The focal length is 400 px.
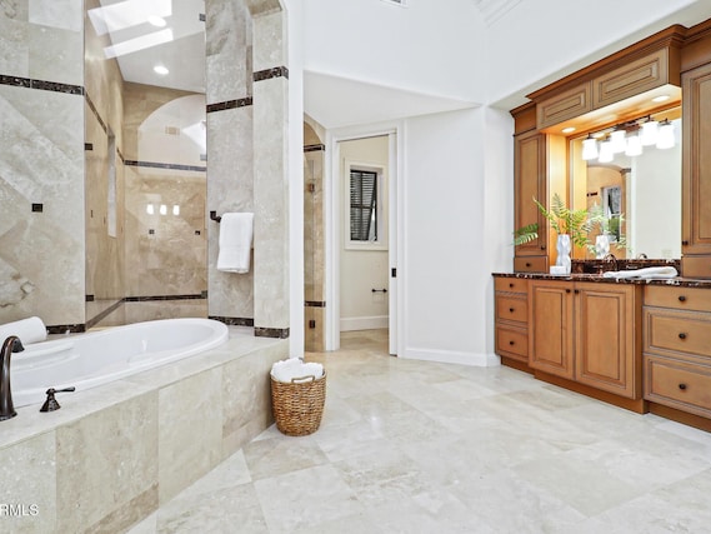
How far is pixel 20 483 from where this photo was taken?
3.49 ft

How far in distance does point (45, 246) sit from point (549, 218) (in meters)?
3.76

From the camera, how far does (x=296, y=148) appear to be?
2714 millimetres

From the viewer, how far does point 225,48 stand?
2878 millimetres

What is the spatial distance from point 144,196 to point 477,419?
3.91m

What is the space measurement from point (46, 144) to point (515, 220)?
376 cm

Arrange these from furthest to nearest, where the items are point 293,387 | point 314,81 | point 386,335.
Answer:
point 386,335 > point 314,81 > point 293,387

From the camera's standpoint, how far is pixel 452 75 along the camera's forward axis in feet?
11.8

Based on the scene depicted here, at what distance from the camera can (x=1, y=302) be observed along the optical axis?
226 centimetres

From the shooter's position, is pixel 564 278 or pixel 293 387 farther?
pixel 564 278

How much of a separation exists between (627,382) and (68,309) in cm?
358

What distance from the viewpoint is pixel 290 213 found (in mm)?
2600

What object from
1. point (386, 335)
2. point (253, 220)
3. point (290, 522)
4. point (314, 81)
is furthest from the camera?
point (386, 335)

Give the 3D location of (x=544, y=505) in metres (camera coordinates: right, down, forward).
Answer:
(0.75, 0.96, 1.64)

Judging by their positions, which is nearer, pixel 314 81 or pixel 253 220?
pixel 253 220

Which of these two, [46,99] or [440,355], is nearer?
[46,99]

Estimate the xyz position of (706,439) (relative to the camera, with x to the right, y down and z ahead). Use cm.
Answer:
(191, 94, 226)

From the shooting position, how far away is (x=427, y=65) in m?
3.49

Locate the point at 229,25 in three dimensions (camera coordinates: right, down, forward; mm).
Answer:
(-919, -1753, 2873)

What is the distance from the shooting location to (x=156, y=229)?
169 inches

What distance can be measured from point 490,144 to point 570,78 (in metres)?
0.79

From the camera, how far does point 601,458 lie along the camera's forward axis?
2.04m

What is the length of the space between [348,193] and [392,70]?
2.28 meters
